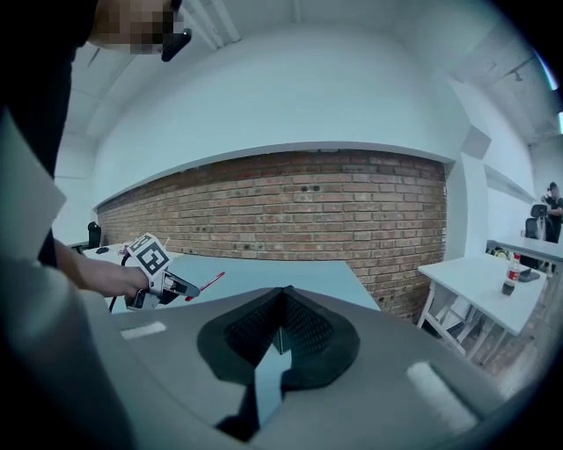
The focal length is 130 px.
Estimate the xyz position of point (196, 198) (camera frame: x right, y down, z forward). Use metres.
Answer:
(-0.620, -0.183, 0.846)

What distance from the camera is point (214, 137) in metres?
0.657

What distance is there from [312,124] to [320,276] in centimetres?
73.6

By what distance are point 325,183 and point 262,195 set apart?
1.205ft

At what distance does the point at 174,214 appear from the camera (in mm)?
892

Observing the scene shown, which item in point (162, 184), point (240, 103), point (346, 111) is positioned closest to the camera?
point (346, 111)

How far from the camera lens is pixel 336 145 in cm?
60.4

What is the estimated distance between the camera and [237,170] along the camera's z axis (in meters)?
0.783

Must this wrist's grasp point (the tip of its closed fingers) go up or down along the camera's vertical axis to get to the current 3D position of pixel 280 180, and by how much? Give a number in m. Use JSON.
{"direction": "up", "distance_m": 0.304}

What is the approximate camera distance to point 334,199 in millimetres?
715

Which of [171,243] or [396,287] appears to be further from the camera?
[171,243]

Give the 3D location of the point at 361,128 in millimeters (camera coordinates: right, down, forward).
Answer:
(393, -483, 536)

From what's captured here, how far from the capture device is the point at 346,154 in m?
0.680

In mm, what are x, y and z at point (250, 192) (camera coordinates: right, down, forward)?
(-202, -193, 784)

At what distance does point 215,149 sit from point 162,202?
2.436 ft

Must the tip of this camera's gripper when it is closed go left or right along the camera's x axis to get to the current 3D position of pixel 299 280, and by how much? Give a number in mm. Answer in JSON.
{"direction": "right", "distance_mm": 74}

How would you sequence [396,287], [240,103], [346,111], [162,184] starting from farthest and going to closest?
[162,184] → [396,287] → [240,103] → [346,111]

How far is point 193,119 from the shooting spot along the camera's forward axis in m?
0.667

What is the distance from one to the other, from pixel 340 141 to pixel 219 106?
0.767 m

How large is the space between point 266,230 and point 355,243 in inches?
20.72

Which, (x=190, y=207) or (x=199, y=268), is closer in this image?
(x=199, y=268)

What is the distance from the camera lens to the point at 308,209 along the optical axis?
2.435ft

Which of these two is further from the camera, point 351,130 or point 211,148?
point 211,148

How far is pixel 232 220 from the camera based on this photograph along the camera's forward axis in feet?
2.676

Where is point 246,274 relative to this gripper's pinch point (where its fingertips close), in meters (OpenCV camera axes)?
(-0.170, 0.192, 0.501)

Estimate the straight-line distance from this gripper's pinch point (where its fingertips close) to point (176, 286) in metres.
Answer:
0.294

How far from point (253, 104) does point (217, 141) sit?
30.3 cm
